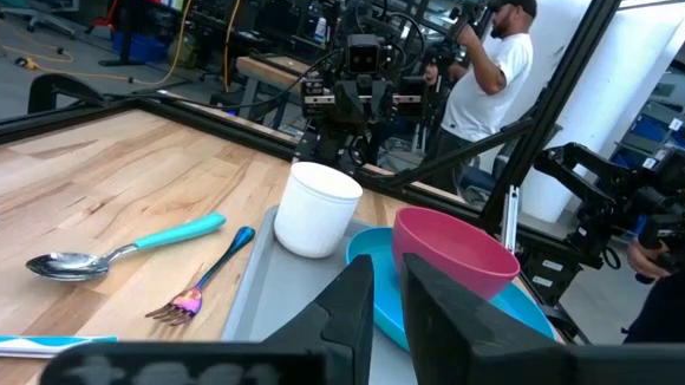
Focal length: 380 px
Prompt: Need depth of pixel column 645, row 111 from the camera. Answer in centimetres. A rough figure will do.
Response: 383cm

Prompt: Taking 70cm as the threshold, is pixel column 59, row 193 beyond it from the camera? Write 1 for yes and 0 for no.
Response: 0

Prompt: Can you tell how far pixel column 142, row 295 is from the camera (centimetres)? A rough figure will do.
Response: 32cm

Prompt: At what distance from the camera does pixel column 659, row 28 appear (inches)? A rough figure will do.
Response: 135in

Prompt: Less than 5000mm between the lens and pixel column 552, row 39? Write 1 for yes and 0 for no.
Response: 1

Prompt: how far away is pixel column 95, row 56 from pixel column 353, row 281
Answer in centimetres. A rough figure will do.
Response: 472cm

